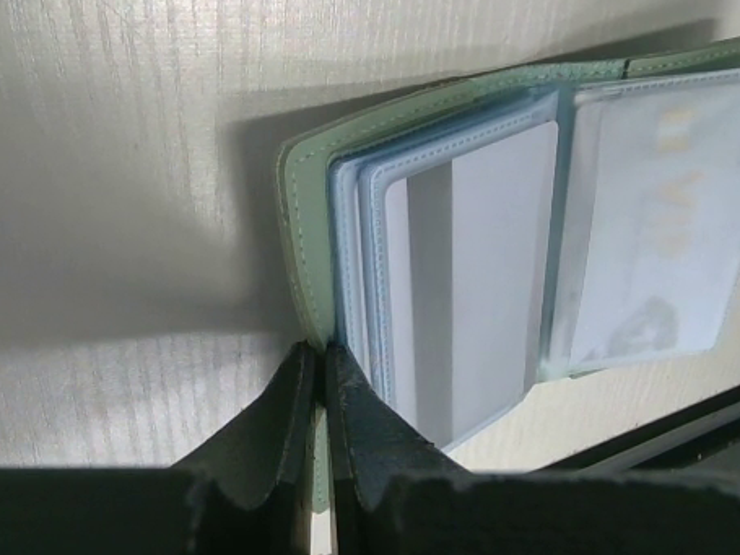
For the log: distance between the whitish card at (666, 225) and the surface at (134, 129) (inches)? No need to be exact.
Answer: 6 inches
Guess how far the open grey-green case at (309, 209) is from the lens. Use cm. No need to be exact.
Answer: 13 centimetres
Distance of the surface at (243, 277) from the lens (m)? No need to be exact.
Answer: 0.14 metres
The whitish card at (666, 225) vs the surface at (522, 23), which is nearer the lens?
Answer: The surface at (522, 23)
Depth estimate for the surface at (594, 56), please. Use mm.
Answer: 172 millimetres
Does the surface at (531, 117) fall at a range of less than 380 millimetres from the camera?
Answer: Yes
